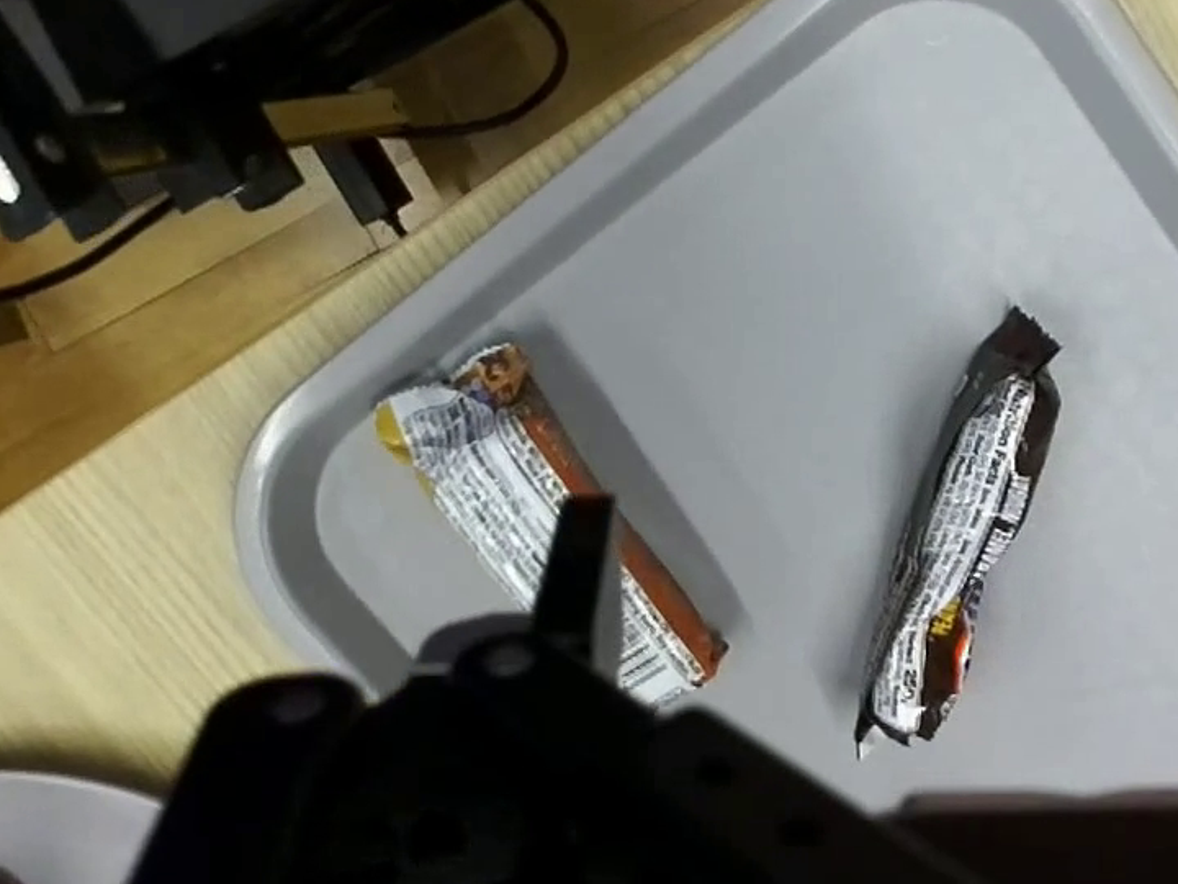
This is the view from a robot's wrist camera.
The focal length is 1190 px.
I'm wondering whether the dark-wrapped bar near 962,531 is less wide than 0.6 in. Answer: No
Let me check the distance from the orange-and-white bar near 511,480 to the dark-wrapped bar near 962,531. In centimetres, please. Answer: 13.0 cm
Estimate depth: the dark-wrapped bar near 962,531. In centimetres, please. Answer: 34.4 cm
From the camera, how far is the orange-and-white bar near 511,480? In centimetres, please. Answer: 34.1 cm
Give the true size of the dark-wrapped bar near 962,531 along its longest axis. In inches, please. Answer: 5.1 in
